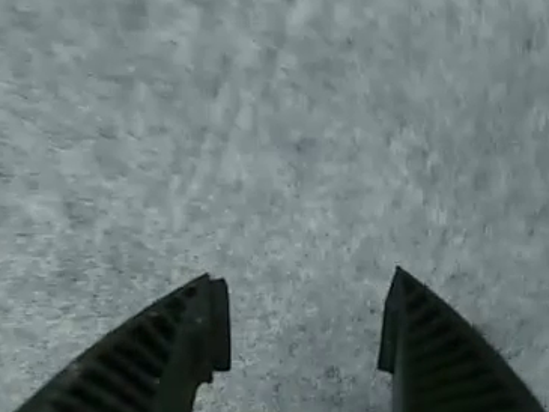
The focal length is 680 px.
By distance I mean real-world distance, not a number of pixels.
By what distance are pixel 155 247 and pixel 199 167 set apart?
0.031 meters

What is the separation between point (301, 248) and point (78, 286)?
0.075m

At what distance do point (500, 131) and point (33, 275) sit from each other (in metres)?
0.158

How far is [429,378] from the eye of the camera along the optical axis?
10.1 centimetres

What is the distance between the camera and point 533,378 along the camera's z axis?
24.6 centimetres

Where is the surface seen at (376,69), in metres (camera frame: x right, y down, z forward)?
(0.031, -0.041, 0.207)

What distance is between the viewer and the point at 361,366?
242 mm

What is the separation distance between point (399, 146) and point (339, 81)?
2.8cm

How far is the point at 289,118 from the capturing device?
8.31 inches

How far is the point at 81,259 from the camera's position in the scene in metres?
0.225

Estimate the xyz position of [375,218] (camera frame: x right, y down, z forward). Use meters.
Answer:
(0.033, 0.004, 0.223)

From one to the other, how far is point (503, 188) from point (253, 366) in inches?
4.10

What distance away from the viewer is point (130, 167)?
21.5 cm

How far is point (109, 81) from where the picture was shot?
0.205 m

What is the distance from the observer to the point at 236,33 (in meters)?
0.202

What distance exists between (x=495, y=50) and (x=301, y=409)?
140 mm

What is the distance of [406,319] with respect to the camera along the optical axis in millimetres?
117

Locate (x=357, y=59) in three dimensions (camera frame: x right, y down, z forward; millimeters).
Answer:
(25, -44, 206)
